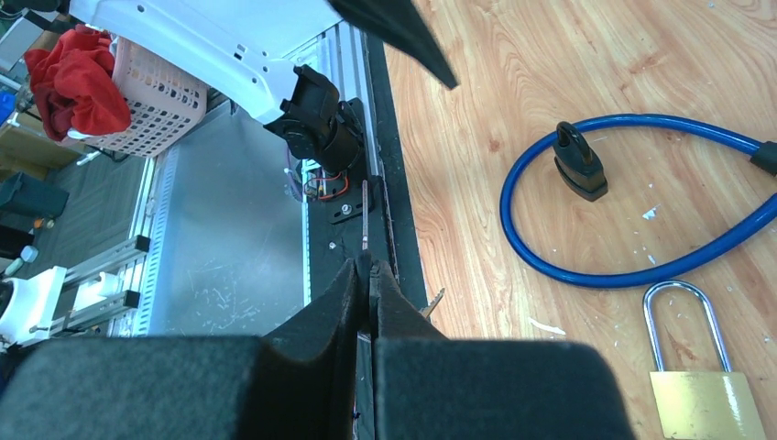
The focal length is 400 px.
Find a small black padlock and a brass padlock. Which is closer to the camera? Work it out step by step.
Small black padlock: pixel (578, 164), depth ≈ 35.0 cm
Brass padlock: pixel (705, 402), depth ≈ 27.5 cm
Depths: 27.5 < 35.0
Answer: brass padlock
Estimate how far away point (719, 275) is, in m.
0.31
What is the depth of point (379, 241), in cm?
48.9
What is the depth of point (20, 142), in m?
3.26
